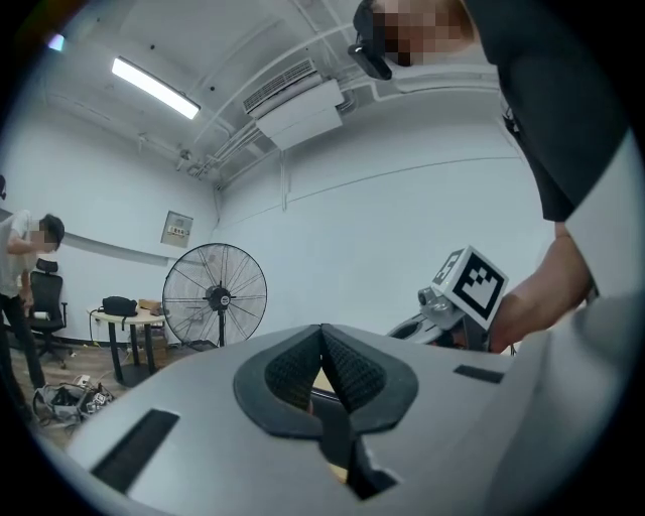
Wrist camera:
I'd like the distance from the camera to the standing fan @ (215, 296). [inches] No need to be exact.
The camera is 37 inches from the standing fan @ (215, 296).
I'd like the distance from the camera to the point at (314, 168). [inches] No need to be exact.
The camera is 68 inches from the point at (314, 168).
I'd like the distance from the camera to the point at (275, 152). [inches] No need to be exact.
The camera is 83 inches from the point at (275, 152).
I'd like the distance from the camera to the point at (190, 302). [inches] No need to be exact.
The camera is 33 inches from the point at (190, 302).
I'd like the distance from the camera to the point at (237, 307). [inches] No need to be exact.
The camera is 41 inches from the point at (237, 307).
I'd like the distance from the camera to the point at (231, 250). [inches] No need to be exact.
The camera is 41 inches from the point at (231, 250).
